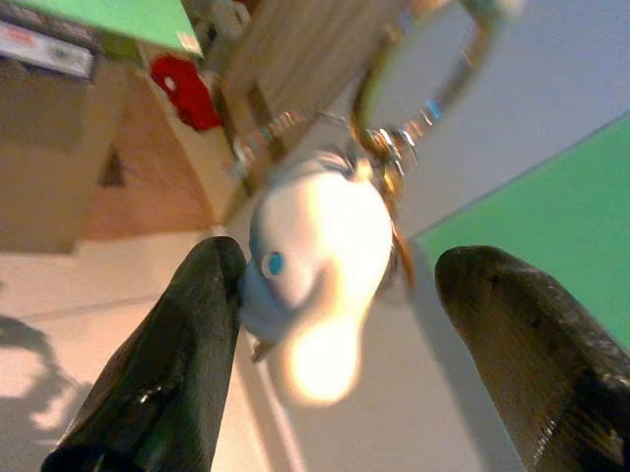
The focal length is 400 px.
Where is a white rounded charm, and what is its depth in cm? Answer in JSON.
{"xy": [320, 261], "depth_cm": 7.8}
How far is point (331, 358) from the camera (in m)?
0.081
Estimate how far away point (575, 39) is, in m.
0.396
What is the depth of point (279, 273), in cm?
8.2
